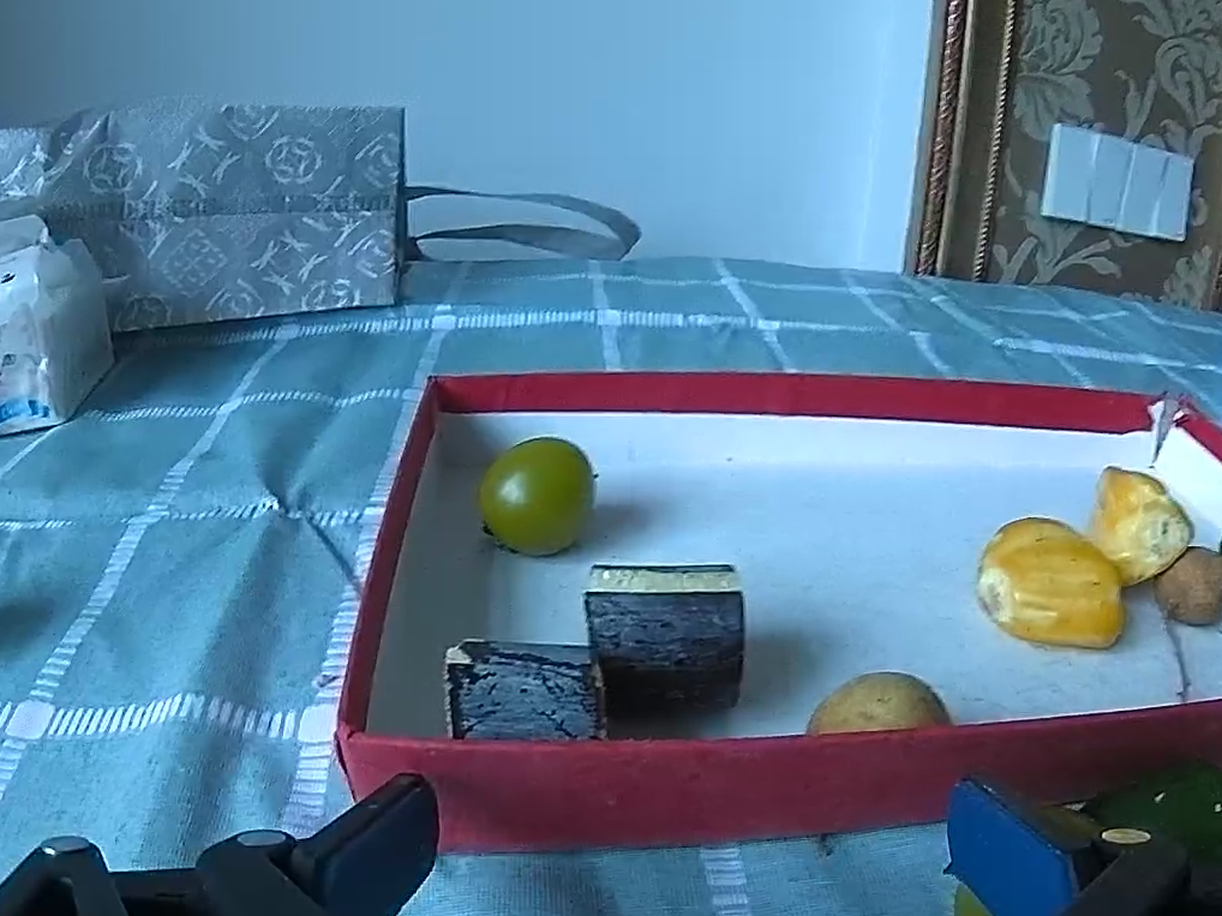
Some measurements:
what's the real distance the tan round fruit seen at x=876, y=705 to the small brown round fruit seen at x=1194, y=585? 5.8 inches
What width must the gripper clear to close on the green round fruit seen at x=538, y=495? 1.3 inches
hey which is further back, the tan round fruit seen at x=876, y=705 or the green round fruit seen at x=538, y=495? The green round fruit
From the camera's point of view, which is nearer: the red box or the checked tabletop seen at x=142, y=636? The red box
